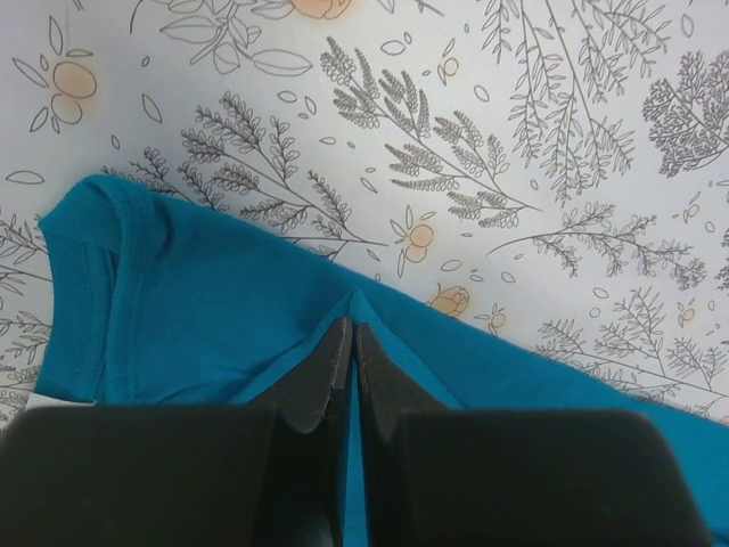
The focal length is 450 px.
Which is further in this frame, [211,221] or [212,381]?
[212,381]

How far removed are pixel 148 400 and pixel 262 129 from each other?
12.4 centimetres

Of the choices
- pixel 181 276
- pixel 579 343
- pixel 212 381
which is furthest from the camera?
pixel 579 343

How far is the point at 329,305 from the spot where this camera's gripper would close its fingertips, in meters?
0.05

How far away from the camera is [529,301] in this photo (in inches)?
8.66

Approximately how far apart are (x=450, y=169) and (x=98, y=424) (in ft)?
0.56

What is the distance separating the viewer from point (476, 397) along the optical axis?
0.23 m

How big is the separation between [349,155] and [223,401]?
120mm

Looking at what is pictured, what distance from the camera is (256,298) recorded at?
18.5cm

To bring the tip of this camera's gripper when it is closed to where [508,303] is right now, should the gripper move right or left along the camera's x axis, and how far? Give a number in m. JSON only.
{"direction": "right", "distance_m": 0.076}

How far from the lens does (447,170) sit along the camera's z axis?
0.18m

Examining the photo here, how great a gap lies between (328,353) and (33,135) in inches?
5.09

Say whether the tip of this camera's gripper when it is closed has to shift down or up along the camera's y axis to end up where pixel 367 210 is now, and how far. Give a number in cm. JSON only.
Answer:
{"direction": "up", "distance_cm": 4.6}

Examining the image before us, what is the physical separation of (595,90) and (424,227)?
0.09m

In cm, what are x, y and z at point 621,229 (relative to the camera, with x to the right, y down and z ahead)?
(12.8, -2.3, 21.3)

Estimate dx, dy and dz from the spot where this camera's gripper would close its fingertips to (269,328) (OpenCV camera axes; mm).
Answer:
(-36, 4, 43)

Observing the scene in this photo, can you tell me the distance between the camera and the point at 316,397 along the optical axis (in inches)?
3.28

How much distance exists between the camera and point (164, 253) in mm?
162

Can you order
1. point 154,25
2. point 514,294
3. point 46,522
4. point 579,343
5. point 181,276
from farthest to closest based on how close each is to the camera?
1. point 579,343
2. point 514,294
3. point 181,276
4. point 154,25
5. point 46,522

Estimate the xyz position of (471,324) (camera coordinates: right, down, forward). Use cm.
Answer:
(5.7, 2.3, 21.9)

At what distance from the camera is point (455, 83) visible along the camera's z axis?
0.557 ft

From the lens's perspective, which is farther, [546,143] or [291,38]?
[546,143]

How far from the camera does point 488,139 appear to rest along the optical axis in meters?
0.18

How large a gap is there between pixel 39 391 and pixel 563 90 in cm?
24.7

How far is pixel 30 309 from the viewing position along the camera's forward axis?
17.4cm

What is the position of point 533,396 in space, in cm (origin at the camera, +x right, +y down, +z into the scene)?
(9.7, 6.4, 24.1)
